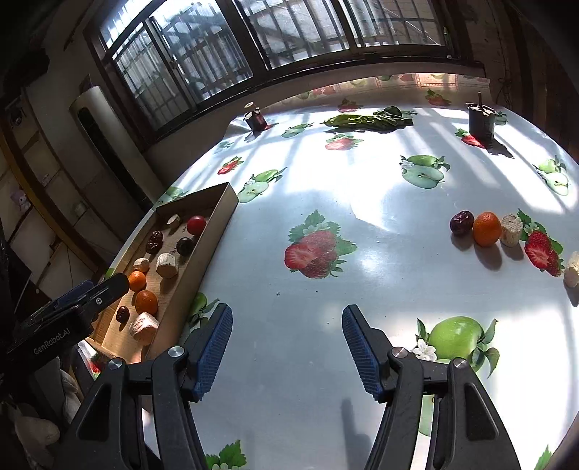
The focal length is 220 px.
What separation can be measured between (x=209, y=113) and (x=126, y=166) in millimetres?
848

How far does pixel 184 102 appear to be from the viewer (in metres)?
1.36

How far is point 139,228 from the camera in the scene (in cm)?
40.0

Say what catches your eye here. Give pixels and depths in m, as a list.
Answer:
- counter [362,253]: 0.199 m

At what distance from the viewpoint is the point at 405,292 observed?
15.7 centimetres

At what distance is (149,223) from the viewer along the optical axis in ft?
1.25

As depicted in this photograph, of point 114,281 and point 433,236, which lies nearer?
point 114,281

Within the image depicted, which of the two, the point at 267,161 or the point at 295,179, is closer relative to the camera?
the point at 295,179

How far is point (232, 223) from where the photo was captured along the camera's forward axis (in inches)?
12.27

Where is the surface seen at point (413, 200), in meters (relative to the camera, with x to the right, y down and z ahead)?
(0.143, -0.056, 0.216)

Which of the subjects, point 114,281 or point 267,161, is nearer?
point 114,281

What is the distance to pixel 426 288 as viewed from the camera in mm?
152

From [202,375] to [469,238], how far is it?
23.2cm

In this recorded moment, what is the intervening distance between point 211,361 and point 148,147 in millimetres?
2156

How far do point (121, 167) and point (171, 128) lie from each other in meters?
0.54

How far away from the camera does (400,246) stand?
0.612 feet

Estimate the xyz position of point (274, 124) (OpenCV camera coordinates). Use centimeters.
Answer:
(-3.5, -39.1, 61.3)

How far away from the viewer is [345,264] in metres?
0.20
